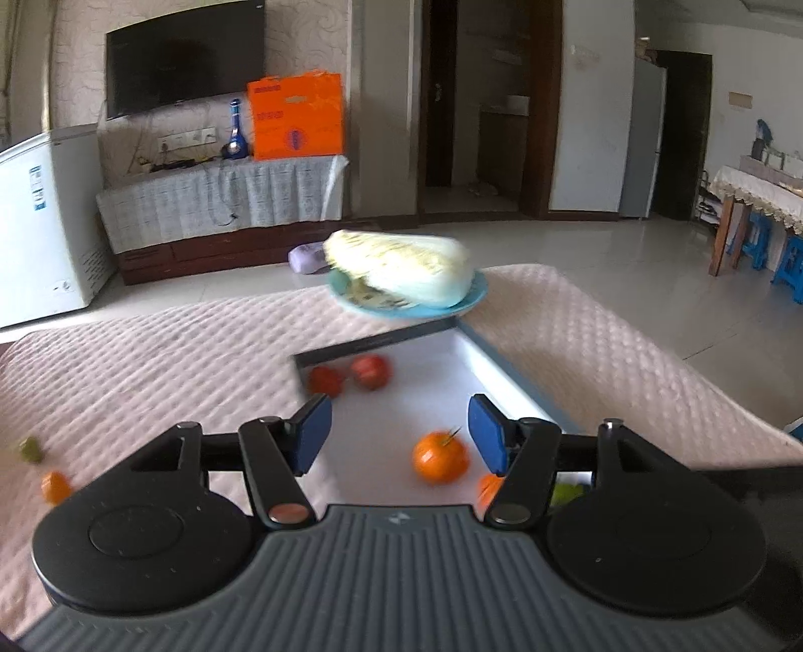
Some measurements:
> Out of the box at column 296, row 114 and the red fruit at column 372, row 370, which is the smaller object in actual size?
The red fruit.
> Which way, left or right, should the red fruit at column 372, row 370 be dragged across the image to reach the pink cover at column 93, row 390?
Left.
> quick one: in the image, would the pink cover at column 93, row 390 go down or up to get to the box at column 296, row 114?
Up.
